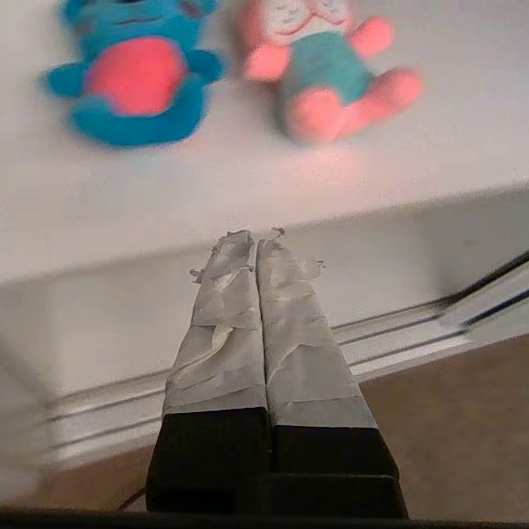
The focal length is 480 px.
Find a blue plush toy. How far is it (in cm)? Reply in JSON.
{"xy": [142, 74], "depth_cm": 44.4}
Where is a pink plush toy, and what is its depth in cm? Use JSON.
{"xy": [306, 42], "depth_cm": 45.1}
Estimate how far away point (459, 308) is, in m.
0.898
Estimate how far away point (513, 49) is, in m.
0.577
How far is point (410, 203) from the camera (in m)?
0.450
